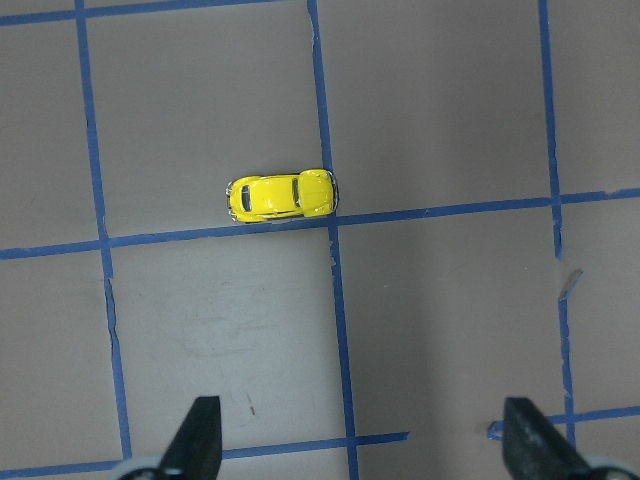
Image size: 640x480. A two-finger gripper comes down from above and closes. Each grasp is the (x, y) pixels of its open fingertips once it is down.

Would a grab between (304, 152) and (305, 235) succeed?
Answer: Yes

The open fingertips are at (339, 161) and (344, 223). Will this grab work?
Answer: No

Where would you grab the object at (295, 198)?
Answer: [[280, 166], [286, 229]]

